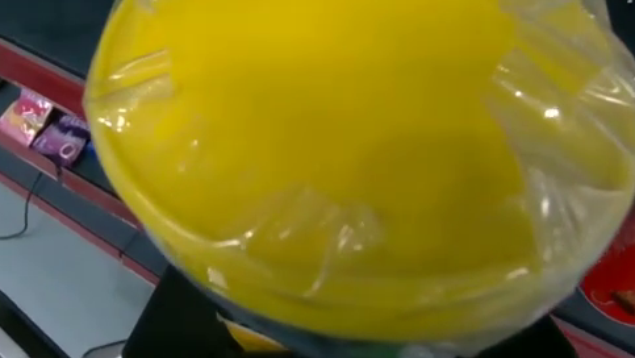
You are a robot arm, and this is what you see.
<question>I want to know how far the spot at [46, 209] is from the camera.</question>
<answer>Roughly 1.257 metres.</answer>
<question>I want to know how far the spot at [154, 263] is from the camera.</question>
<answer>Roughly 1.151 metres.</answer>
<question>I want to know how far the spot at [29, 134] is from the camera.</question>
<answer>Roughly 0.858 metres.</answer>
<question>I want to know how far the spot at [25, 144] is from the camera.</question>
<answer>Roughly 0.853 metres.</answer>
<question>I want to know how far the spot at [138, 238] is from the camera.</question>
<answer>Roughly 1.177 metres.</answer>
